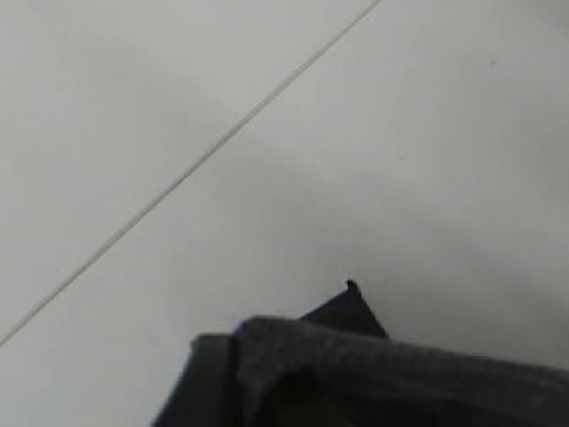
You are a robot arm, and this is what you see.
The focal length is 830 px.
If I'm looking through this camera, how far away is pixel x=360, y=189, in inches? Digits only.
19.4

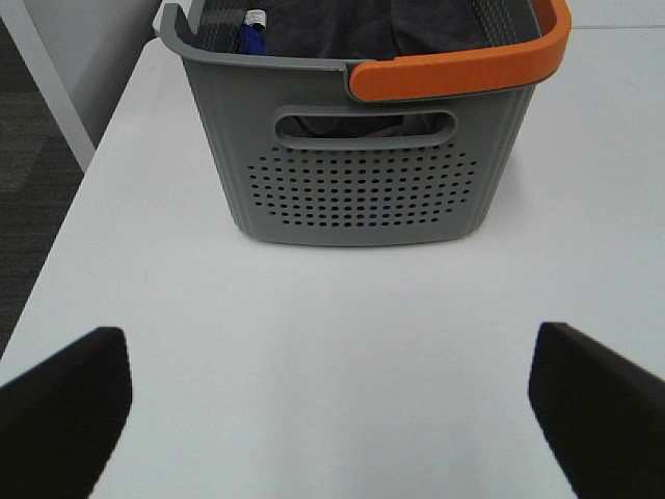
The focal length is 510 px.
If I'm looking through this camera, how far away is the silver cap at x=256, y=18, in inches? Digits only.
22.2

